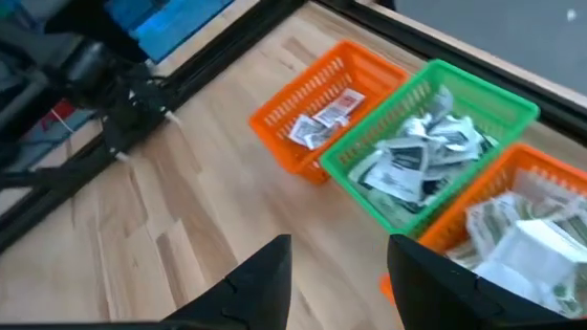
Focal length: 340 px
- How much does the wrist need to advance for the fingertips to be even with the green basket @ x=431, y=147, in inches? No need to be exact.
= 7
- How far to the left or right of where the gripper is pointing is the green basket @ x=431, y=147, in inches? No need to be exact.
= right 3
